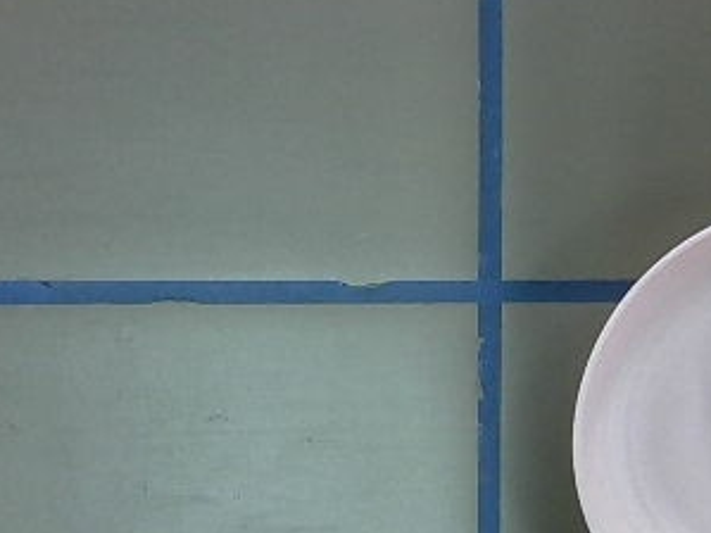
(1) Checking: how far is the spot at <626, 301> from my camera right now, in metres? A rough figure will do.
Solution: 0.43 m
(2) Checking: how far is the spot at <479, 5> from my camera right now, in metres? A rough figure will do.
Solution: 0.46 m
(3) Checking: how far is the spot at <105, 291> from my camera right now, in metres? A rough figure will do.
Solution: 0.49 m
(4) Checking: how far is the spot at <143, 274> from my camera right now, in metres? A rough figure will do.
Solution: 0.49 m
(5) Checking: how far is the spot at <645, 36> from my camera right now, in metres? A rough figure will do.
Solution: 0.45 m
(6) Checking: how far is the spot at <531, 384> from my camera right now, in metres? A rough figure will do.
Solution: 0.47 m
